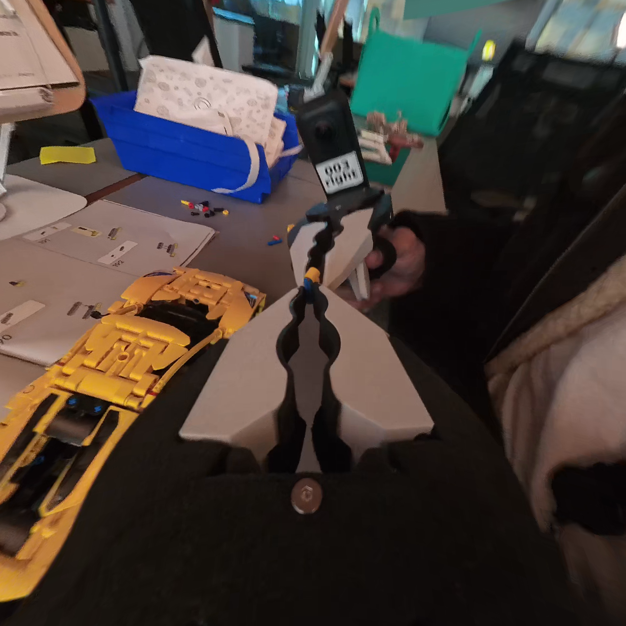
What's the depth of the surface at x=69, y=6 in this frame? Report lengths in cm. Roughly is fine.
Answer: 128
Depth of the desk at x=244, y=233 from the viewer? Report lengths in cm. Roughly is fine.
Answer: 41
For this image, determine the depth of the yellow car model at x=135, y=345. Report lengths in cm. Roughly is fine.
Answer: 19
